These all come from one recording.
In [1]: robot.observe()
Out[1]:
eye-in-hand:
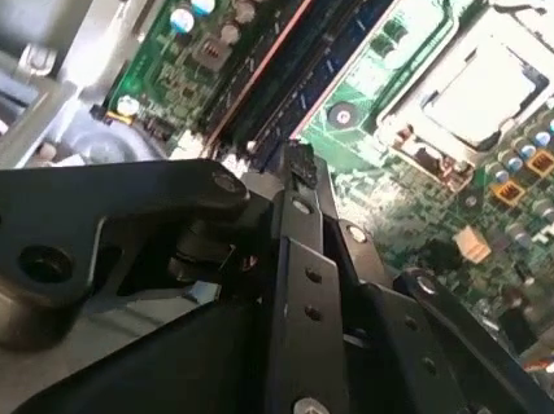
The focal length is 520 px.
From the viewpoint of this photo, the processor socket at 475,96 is 19.8cm away.
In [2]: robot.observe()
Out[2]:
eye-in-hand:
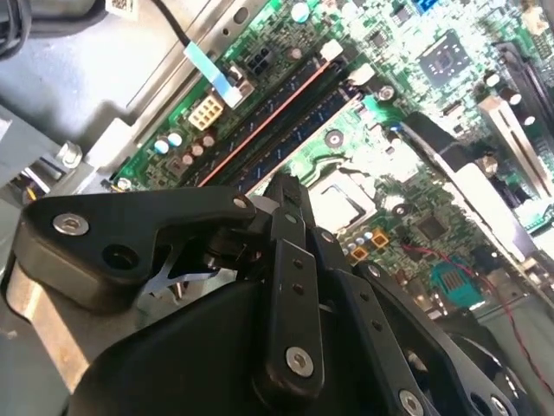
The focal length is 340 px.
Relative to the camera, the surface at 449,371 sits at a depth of 8.2cm.
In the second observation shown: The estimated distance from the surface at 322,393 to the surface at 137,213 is 5.6cm.
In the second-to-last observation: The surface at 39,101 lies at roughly 18.1cm from the camera.
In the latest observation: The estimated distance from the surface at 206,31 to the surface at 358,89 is 9.0cm.
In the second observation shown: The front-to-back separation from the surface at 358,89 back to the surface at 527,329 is 4.5cm.
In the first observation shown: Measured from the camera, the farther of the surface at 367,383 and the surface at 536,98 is the surface at 536,98.
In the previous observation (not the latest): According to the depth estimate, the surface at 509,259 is 25.6cm from the camera.
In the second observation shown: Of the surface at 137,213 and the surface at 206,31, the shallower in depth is the surface at 137,213.
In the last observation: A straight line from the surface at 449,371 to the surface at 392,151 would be 15.7cm long.
